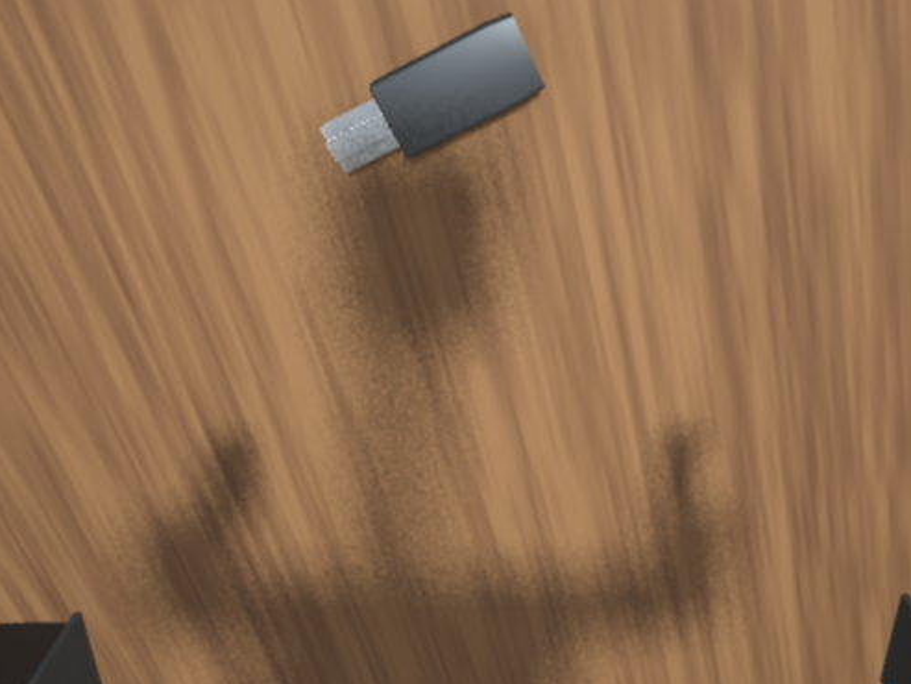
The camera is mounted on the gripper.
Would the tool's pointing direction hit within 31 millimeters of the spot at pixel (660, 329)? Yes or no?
No
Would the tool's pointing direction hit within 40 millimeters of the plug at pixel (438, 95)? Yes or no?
No
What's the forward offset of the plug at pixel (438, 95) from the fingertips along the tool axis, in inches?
3.8 inches along the approach axis.
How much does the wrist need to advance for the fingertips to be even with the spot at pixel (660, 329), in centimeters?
10.6 centimeters more.
